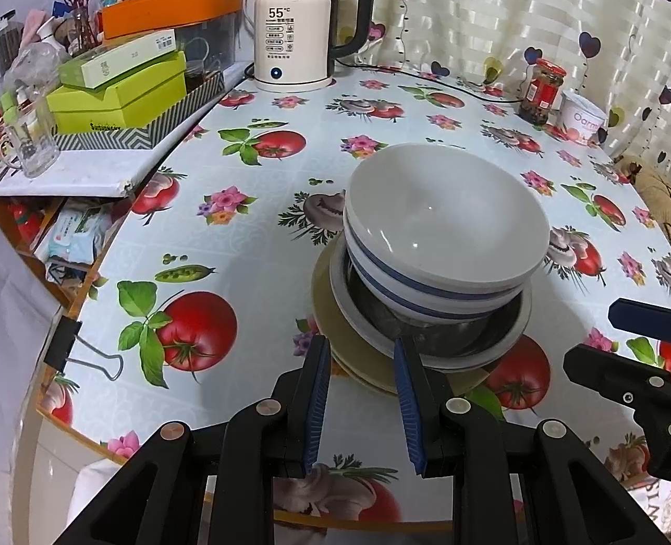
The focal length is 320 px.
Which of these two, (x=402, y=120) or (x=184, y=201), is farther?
(x=402, y=120)

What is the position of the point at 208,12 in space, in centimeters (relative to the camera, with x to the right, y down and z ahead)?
(-24.0, -46.2, 40.1)

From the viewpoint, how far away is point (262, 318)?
0.232m

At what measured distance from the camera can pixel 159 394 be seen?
0.191 metres

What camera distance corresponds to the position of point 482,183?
17.6 centimetres

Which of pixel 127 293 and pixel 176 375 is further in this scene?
pixel 127 293

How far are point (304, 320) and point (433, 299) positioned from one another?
0.397 ft

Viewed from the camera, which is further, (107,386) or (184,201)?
(184,201)

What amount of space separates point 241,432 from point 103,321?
0.230 m

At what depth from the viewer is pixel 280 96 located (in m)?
0.469

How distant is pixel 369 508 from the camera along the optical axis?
0.505 ft

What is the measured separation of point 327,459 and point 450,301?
124mm

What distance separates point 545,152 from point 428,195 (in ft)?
1.360

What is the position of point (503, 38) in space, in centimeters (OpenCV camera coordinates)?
(34.7, -50.0, 47.7)

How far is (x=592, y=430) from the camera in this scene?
6.75 inches

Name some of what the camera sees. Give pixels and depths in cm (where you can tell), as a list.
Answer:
- steel bowl (445,329)
- worktop (257,249): 27.1 cm
- kettle (294,40): 40.8 cm
- binder clip (83,350)

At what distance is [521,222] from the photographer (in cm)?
15.0

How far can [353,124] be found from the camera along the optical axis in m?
0.411
